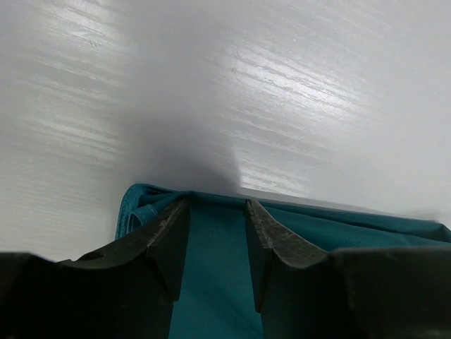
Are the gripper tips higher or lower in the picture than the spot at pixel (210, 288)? higher
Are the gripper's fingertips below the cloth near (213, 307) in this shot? no
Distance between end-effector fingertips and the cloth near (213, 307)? 3.3 inches
